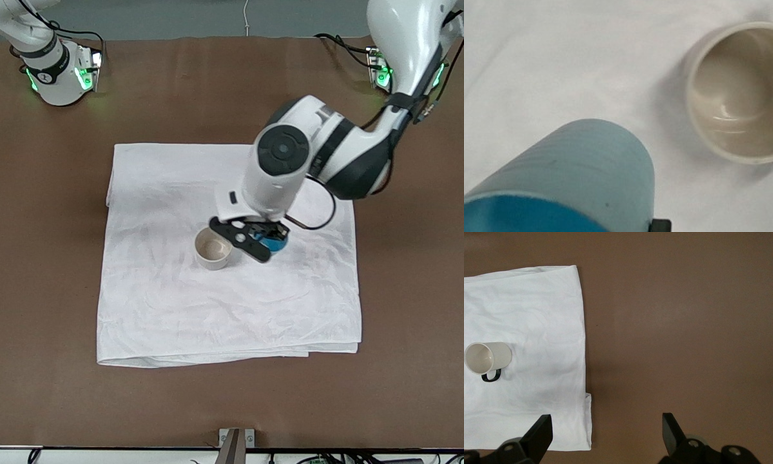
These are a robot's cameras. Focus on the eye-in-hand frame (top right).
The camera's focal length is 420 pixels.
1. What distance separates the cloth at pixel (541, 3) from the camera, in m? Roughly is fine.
About 0.34 meters.
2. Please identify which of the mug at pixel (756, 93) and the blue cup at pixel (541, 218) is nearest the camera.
The blue cup is closer to the camera.
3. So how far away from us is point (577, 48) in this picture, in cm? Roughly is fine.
Estimated at 35 centimeters.
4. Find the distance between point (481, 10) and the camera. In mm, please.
It's about 345 millimeters away.
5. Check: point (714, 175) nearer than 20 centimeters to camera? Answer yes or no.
no
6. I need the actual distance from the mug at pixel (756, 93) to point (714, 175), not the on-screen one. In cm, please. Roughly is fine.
They're about 8 centimeters apart.
